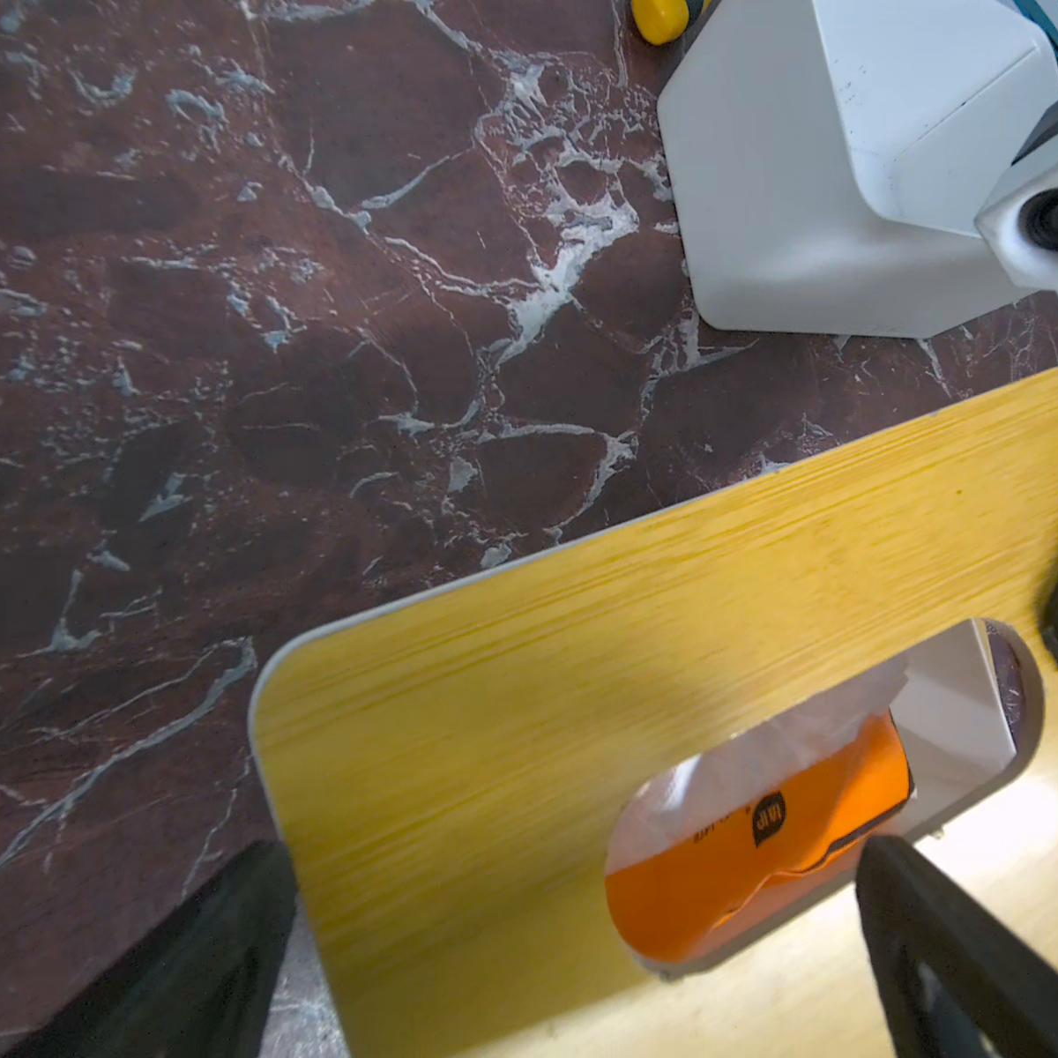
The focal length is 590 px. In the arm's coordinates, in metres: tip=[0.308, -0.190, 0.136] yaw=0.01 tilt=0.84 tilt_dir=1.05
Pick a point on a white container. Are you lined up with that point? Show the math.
White container: pixel (814, 71)
Where the gripper would land if lowered vertically: (539, 843)
Offset right in the picture ≈ 0.115 m
Offset up in the picture ≈ 0.232 m
Picture right, in the arm's axes = (cos(yaw), sin(yaw)) = (cos(0.01), sin(0.01)) = (1.000, 0.010)
Picture up, in the arm's axes = (-sin(yaw), cos(yaw)) = (-0.010, 1.000)
Move = offset right × picture right + offset up × picture up = 0.115 × (1.000, 0.010) + 0.232 × (-0.010, 1.000) = (0.113, 0.233) m
Goal = tip + move = (0.308, -0.190) + (0.113, 0.233) = (0.421, 0.043) m
Length of the move = √(0.113² + 0.233²) = 0.259 m
Lined up (within 0.02 m)? 0.259 ≥ 0.02, so no
